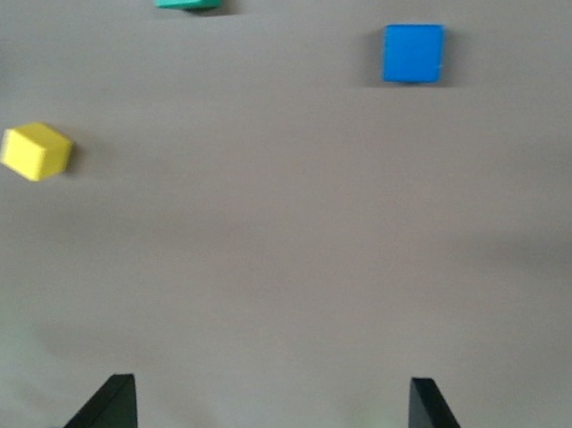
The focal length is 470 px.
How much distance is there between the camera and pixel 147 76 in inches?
21.34

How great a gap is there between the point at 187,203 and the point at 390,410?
0.39 metres

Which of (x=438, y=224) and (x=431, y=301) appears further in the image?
(x=431, y=301)

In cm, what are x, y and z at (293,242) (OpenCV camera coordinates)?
(0.9, 3.4, 56.7)

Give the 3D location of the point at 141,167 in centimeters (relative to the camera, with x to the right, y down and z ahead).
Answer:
(-17.9, -5.7, 58.8)

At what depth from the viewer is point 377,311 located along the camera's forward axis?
0.57 metres

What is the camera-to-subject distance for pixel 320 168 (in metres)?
0.53

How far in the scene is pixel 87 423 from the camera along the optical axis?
0.397ft

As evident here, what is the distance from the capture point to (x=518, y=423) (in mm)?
572

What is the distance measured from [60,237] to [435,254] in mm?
505

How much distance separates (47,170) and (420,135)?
1.463ft

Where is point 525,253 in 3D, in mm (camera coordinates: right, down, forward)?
(262, 43, 495)

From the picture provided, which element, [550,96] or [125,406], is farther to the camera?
[550,96]

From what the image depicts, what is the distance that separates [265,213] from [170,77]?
189mm

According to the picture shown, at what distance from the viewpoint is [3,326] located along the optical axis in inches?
30.09

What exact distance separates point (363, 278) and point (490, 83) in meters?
0.26

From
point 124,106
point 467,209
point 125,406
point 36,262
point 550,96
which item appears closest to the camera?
point 125,406

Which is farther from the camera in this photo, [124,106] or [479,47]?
[124,106]

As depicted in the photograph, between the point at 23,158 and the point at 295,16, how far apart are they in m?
0.36

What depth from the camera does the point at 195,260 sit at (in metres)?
0.62

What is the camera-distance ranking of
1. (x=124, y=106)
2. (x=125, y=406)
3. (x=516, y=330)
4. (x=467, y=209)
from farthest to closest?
(x=124, y=106) > (x=516, y=330) > (x=467, y=209) > (x=125, y=406)

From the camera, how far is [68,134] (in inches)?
23.60

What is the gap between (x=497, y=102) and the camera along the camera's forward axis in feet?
1.48
